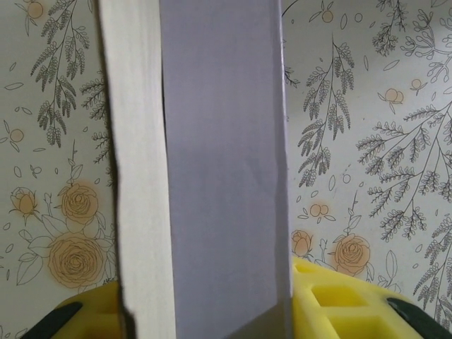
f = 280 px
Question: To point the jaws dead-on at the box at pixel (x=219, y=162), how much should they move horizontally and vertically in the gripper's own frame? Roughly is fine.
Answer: left 0cm and up 5cm

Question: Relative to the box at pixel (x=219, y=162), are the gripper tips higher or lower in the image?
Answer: lower

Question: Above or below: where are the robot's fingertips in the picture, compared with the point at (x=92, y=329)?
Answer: above

